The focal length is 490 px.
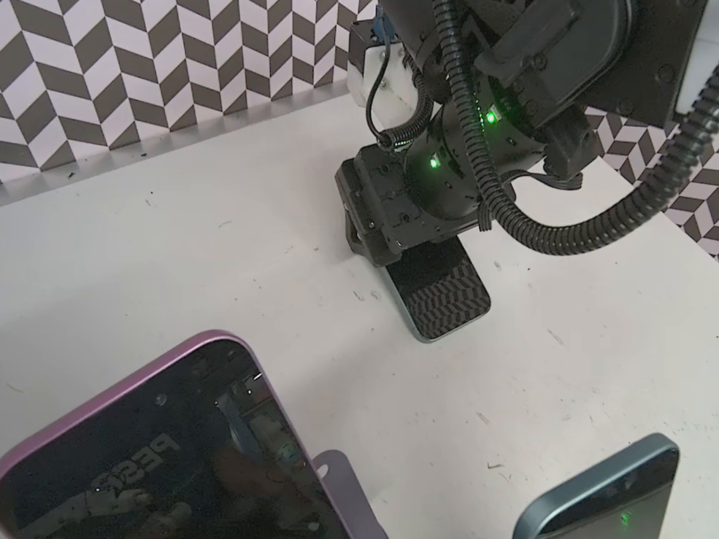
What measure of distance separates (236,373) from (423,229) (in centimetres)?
19.5

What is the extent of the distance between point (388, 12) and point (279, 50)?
26.0 centimetres

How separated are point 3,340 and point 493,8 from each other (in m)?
0.33

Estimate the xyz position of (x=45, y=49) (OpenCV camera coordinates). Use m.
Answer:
(-0.207, -0.137, 0.378)

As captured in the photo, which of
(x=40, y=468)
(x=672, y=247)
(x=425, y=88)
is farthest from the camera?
(x=672, y=247)

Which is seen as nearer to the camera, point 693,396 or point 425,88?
point 425,88

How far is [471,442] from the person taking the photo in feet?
1.07

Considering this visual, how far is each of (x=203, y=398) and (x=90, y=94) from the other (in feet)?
1.12

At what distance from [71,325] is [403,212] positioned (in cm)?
22.3

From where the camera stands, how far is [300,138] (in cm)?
47.6

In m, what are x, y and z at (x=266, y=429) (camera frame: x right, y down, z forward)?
(-0.030, 0.051, 0.168)

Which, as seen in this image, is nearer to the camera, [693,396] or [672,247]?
[693,396]

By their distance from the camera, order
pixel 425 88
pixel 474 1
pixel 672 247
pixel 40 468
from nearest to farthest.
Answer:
pixel 40 468
pixel 474 1
pixel 425 88
pixel 672 247

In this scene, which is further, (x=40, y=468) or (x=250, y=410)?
(x=250, y=410)

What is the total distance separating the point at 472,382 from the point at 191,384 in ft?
0.81

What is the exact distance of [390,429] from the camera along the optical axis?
0.33 metres

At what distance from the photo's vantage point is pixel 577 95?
0.576 feet

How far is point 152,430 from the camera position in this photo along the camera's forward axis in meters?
0.15

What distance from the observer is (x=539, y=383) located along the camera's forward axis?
1.174 ft

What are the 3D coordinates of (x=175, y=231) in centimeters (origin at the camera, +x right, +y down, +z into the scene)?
(-13.3, -2.4, 39.4)

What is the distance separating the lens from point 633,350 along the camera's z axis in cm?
38.7

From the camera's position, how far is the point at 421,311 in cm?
37.2

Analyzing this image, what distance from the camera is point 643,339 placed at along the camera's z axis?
1.296 feet
